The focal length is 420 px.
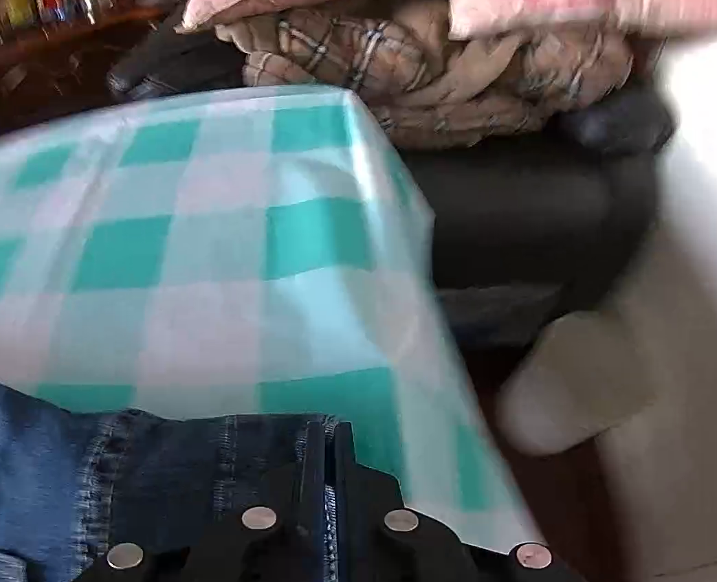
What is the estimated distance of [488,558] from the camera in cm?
6.9

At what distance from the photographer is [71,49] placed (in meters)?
0.683

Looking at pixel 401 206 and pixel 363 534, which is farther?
pixel 401 206

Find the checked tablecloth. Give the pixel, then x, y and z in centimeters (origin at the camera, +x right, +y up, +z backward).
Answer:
[201, 233], at (-9.0, 3.4, -23.3)

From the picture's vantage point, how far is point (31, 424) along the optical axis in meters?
0.118

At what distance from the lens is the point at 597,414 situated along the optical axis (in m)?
0.668

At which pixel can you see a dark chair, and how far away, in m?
(531, 220), 0.582 m

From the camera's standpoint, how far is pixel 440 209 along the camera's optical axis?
55.8 cm

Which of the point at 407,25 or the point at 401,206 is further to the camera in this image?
the point at 407,25

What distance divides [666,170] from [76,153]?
0.878 meters

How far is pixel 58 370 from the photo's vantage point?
0.173 metres

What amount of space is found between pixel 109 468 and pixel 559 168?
2.159 ft

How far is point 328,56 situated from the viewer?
47.8 cm

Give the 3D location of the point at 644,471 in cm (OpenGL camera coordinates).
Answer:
(60.6, -35.2, -67.7)

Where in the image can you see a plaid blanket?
(393, 62)

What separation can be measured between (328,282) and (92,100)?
95.8 centimetres

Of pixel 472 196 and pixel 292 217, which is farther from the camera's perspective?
pixel 472 196

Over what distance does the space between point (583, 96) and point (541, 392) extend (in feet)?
1.680

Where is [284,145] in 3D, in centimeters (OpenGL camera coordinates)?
(-5.1, 10.5, -28.8)

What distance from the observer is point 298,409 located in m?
0.171
